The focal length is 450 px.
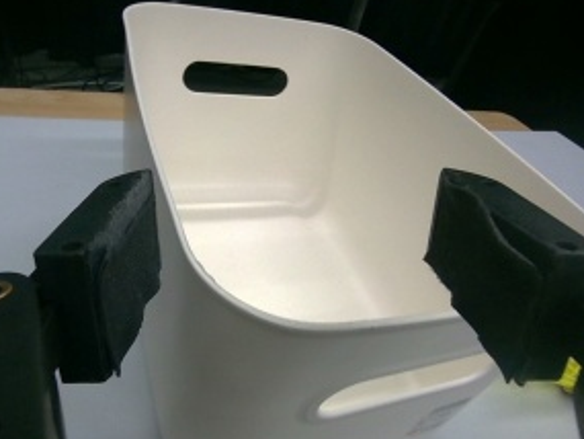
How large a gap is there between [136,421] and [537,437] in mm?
243

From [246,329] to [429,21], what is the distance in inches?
93.03

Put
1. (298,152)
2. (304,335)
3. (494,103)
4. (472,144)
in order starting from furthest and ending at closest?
(494,103)
(298,152)
(472,144)
(304,335)

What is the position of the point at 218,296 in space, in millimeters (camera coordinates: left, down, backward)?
(19, 20, -115)

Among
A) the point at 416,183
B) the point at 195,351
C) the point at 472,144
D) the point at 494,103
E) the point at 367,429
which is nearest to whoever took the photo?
the point at 195,351

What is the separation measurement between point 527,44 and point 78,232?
145.4 centimetres

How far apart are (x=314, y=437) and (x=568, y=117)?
3.988 ft

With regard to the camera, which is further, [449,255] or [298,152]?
[298,152]

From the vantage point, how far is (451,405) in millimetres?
213

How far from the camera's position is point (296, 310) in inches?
12.02

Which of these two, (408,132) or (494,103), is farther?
(494,103)

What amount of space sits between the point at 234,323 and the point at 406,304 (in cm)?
20.9

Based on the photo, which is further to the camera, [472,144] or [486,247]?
[472,144]

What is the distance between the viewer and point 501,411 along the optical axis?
0.960ft

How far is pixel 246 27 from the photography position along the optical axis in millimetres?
314

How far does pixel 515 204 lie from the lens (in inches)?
3.59

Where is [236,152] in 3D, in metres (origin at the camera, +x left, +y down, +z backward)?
(0.047, -0.056, -0.374)

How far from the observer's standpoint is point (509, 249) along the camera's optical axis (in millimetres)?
83

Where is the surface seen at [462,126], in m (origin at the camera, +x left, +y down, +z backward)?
(-0.096, -0.053, -0.259)

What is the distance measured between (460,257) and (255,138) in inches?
11.51

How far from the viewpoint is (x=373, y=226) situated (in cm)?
33.4

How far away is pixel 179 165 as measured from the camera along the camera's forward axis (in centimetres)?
35.8

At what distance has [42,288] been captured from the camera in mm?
69
